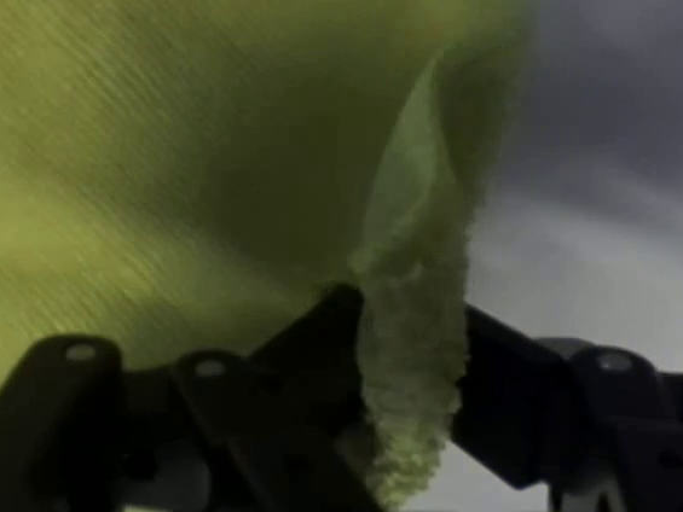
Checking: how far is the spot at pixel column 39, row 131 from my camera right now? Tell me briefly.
The spot at pixel column 39, row 131 sits about 15.1cm away.
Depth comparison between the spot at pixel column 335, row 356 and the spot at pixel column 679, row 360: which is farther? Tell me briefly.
Probably the spot at pixel column 679, row 360.
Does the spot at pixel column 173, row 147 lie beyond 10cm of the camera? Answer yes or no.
Yes.
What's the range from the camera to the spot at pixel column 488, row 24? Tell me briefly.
Approximately 16.1cm.
